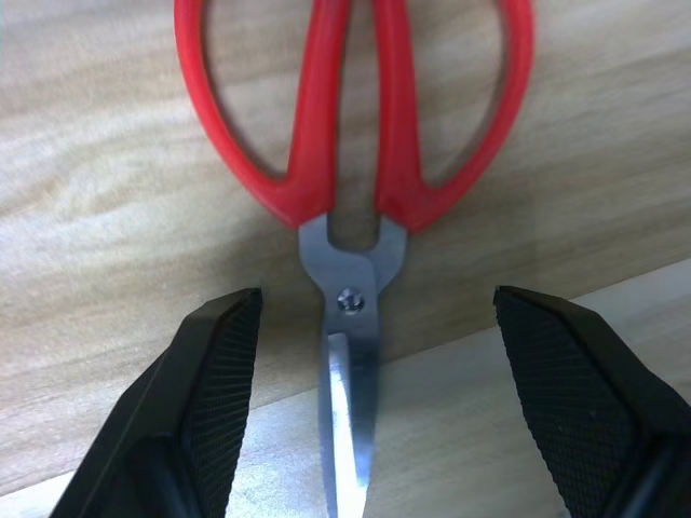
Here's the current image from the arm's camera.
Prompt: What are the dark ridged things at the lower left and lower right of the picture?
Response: They are the fingers of the gripper.

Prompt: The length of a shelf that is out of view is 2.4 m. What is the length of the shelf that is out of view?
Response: The shelf is 2.4 m long.

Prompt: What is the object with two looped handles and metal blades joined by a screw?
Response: It is a pair of scissors.

Prompt: What's the depth to point [546, 181]?
Response: 11.0 cm.

Prompt: Say the depth of point [317, 231].
Response: 10.0 cm.

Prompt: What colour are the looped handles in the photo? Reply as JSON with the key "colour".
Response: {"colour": "red"}

